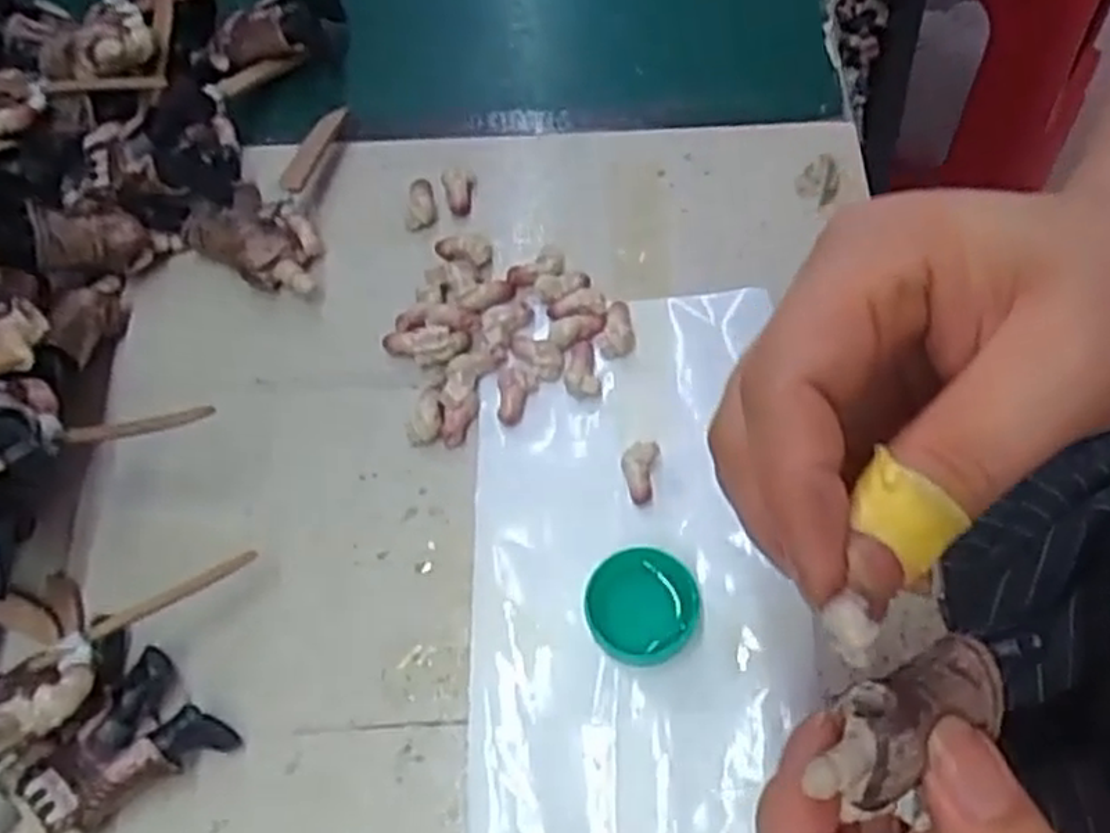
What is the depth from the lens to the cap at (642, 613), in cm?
28.0
